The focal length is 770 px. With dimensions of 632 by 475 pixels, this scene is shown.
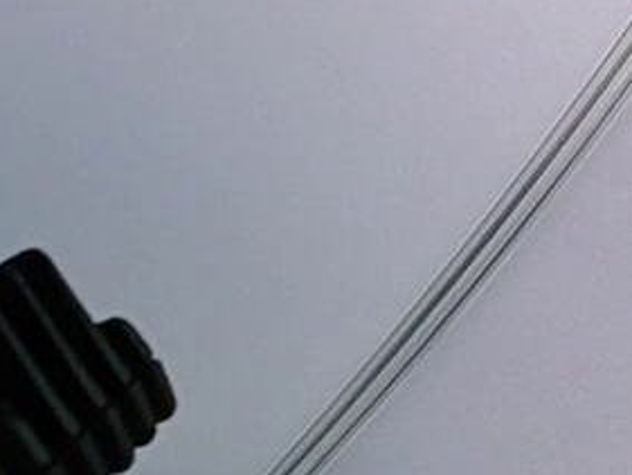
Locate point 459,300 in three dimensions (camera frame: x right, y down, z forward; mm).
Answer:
(147, 62, 776)

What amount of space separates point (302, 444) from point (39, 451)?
2.589ft

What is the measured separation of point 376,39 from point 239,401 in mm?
362

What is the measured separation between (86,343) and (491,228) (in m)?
0.722

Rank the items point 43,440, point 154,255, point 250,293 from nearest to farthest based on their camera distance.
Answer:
point 43,440
point 154,255
point 250,293

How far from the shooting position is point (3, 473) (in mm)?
60

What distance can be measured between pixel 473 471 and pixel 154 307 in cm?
35.6

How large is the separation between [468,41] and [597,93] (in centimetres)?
19.7

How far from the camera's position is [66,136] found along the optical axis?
45.7cm

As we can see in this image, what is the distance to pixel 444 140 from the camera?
0.665 m

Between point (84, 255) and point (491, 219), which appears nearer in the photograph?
point (84, 255)

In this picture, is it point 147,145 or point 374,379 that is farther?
point 374,379

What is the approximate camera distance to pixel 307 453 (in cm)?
82.2

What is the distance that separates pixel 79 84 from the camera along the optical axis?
443 millimetres

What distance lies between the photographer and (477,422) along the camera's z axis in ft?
2.398

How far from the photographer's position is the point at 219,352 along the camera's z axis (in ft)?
2.162

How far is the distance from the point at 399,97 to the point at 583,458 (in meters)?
0.356

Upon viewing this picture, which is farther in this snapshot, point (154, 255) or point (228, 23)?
point (154, 255)

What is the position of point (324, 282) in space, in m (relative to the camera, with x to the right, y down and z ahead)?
(0.008, 0.040, 0.684)

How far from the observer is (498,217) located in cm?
76.2

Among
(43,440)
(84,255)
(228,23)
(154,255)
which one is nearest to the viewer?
(43,440)

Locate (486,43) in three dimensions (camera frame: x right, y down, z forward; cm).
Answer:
(14.6, -16.2, 62.7)

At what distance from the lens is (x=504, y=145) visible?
2.353ft
